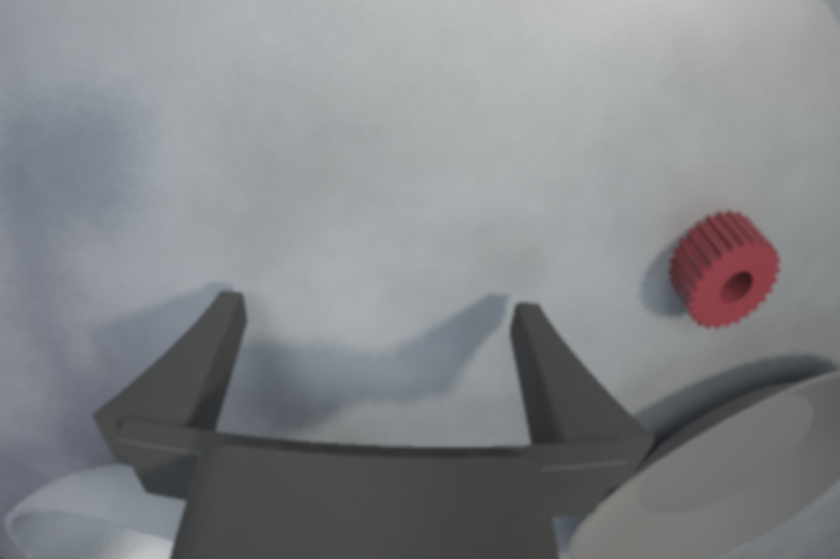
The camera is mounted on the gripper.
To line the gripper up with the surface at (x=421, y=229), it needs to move 10 millimetres right.
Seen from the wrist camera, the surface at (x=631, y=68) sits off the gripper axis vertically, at 66 millimetres up.
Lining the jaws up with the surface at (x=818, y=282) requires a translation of 156 millimetres right and 1 millimetre up.
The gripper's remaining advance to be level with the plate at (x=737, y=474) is 8 millimetres.
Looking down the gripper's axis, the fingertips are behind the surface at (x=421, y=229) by 9 millimetres.
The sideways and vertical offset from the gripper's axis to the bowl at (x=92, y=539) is 143 millimetres left and 165 millimetres down.
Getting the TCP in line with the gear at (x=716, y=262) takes 88 millimetres right and 22 millimetres up.
